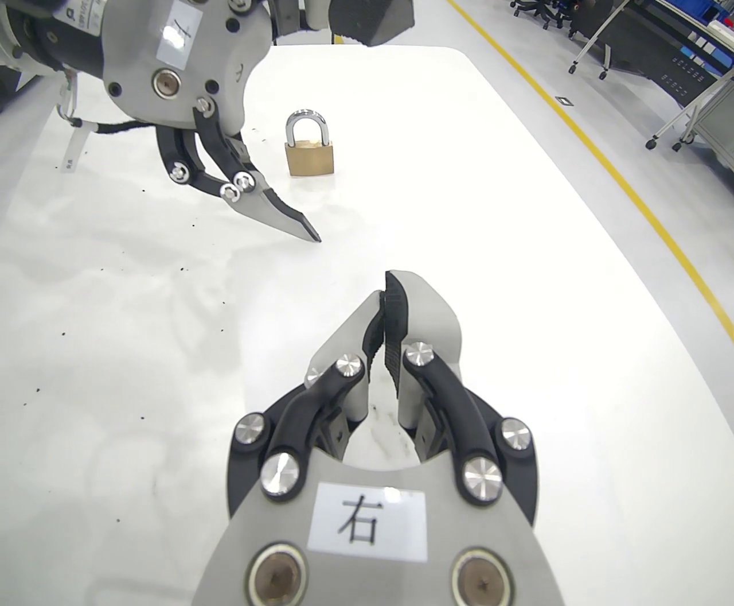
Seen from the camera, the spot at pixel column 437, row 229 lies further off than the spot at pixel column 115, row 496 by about 4.6 inches.
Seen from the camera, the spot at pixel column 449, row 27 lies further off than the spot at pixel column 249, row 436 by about 94.7 inches.
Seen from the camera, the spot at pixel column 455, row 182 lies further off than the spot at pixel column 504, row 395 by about 3.9 inches.
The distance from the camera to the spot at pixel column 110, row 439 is 6.1 inches.
